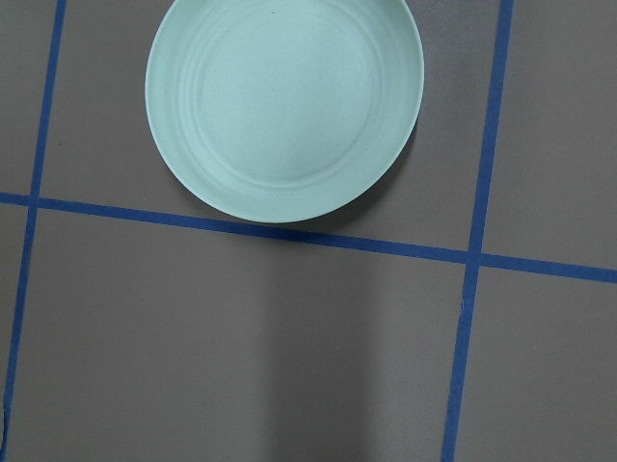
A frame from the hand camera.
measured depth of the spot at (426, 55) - 37 cm
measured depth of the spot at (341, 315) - 37 cm
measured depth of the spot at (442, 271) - 36 cm
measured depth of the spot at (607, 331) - 34 cm
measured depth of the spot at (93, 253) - 42 cm
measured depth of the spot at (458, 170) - 36 cm
